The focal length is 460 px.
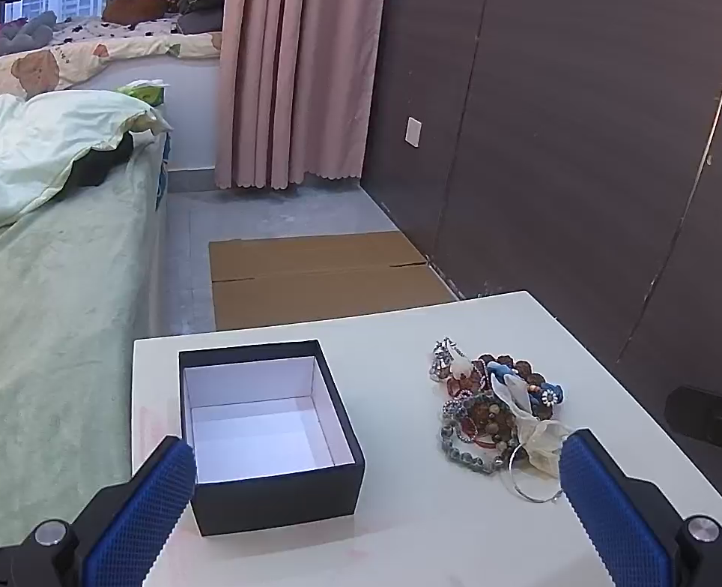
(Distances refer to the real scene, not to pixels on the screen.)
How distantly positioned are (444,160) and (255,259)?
659 millimetres

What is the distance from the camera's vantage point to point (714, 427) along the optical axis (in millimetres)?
124

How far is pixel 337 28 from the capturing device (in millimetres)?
1534

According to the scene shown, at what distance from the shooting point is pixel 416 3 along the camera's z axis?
54.13 inches

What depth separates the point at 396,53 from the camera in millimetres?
1562

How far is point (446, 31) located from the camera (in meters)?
1.250

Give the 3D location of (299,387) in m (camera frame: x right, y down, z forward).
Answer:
(-0.049, 0.076, 0.363)

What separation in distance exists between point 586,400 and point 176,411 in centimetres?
36.7

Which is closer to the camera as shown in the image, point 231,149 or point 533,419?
point 533,419

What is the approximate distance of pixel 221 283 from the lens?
129.5 centimetres

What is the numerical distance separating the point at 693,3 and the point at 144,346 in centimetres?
94.8

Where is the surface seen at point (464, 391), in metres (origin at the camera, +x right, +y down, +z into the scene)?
(0.085, 0.080, 0.366)

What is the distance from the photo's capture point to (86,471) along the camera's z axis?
278 millimetres

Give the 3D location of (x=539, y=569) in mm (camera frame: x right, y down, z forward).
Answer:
(119, 186, 254)

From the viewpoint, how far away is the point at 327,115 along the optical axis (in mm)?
1723

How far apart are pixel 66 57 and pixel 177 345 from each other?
5.330 ft

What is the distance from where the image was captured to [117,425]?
0.326 meters

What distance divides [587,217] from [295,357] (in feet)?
2.476

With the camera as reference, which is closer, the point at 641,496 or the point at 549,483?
the point at 641,496

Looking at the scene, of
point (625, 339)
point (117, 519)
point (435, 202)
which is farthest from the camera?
point (435, 202)

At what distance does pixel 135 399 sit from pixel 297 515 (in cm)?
17.1

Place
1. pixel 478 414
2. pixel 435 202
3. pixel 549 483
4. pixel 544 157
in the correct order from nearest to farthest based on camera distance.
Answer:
pixel 549 483, pixel 478 414, pixel 544 157, pixel 435 202

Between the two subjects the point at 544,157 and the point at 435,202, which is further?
the point at 435,202
